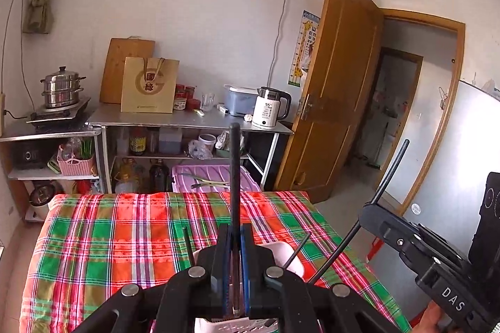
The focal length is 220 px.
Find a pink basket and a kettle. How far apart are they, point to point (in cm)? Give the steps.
Pink basket: pixel (75, 166), depth ≈ 90.9 cm
Kettle: pixel (267, 105), depth ≈ 118.7 cm
Gap across the image ≈ 109.7 cm
Depth gap = 118.7 − 90.9 = 27.8 cm
Straight-line distance = √(gap across the image² + depth gap²) = √(109.7² + 27.8²) = 113.2 cm
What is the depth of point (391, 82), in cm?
265.3
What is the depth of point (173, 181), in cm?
132.2
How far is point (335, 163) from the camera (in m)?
1.81
